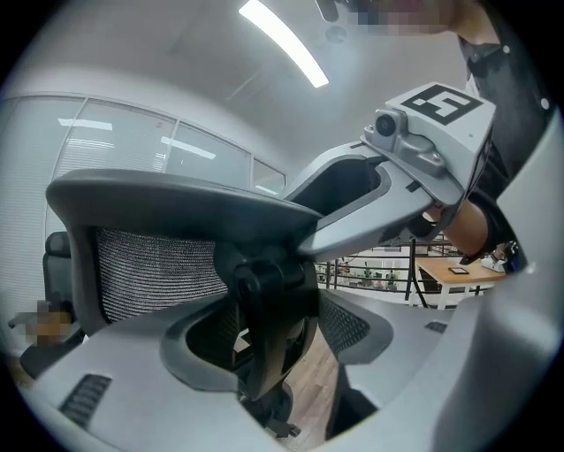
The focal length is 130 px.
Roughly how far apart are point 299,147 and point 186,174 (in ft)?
7.76

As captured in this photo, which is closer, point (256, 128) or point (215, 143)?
point (215, 143)

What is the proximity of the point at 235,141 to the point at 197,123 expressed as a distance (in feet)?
1.78

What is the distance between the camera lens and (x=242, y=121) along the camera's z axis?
1637mm

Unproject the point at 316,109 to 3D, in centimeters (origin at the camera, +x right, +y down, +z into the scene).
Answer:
(61.2, -202.5, 184.0)

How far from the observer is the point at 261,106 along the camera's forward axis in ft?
5.87

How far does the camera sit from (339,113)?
5.937 feet

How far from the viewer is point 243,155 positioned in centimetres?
170.2

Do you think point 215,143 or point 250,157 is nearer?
point 215,143

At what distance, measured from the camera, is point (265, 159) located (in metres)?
2.06

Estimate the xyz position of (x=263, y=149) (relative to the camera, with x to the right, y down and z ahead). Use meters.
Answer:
(-0.296, -1.276, 2.014)

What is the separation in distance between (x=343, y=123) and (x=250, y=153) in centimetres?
173.7

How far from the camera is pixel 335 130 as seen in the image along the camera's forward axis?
2088 mm

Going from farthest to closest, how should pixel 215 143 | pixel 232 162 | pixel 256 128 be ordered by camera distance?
pixel 256 128, pixel 232 162, pixel 215 143

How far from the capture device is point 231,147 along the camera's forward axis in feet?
5.03

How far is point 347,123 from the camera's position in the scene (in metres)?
1.88

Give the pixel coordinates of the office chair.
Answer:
[176, 199]

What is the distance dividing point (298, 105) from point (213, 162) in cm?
174.9
